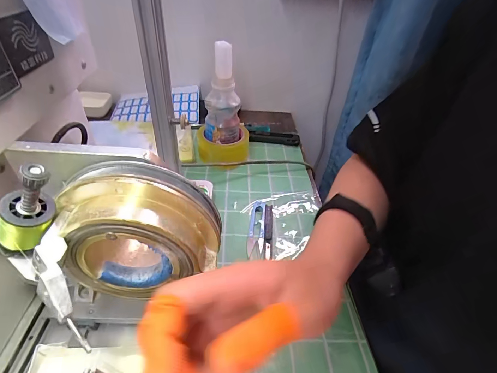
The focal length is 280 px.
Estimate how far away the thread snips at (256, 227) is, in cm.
41.9
